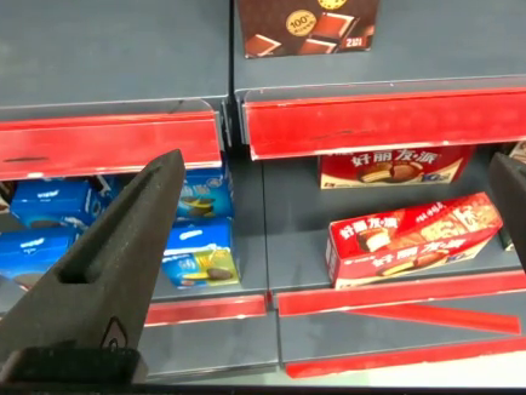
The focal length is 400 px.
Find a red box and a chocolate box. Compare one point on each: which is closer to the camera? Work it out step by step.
Red box: at (398, 242), depth ≈ 56.1 cm
Chocolate box: at (308, 0), depth ≈ 28.5 cm
Compare the depths: 28.5 < 56.1
Closer: chocolate box
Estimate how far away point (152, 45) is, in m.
0.31
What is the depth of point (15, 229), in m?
0.62
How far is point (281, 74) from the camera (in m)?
0.31
